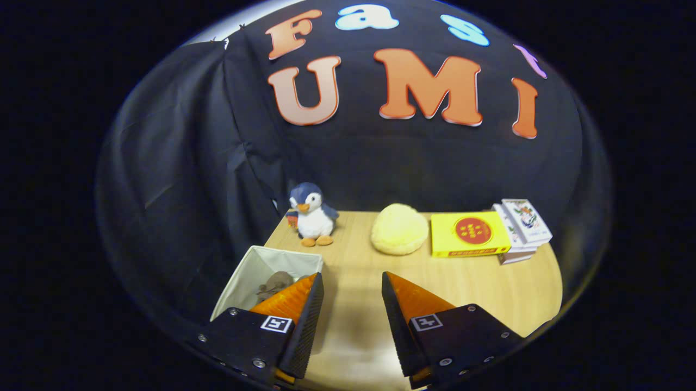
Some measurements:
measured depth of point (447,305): 0.081 m.
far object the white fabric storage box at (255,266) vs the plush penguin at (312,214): The plush penguin.
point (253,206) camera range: 0.826 m.
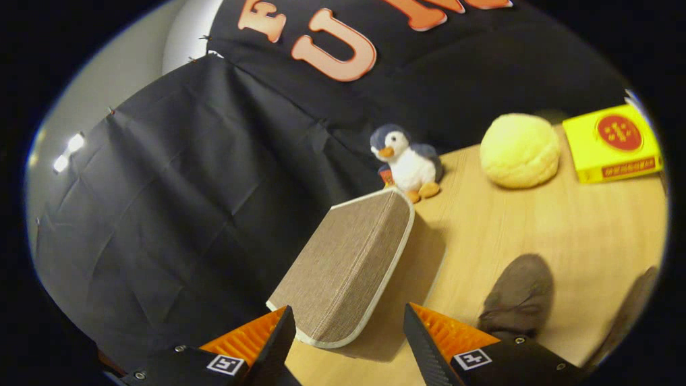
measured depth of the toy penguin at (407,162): 0.501 m.
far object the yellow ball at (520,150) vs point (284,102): Point (284,102).
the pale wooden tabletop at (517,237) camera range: 0.257 m.
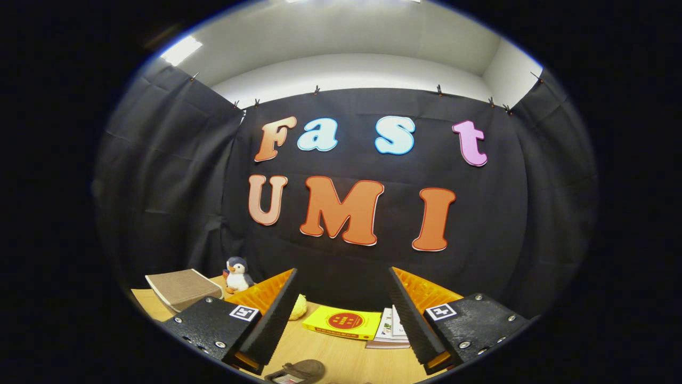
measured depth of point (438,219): 0.651 m.
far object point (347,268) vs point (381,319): Point (347,268).
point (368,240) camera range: 0.709 m.
